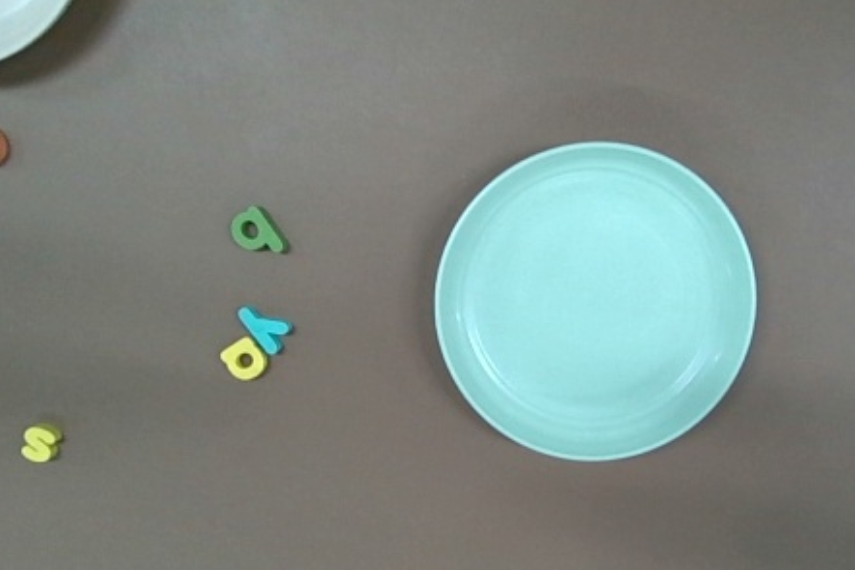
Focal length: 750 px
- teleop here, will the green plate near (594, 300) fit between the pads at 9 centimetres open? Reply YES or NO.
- NO
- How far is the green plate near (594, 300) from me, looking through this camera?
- Around 482 millimetres.
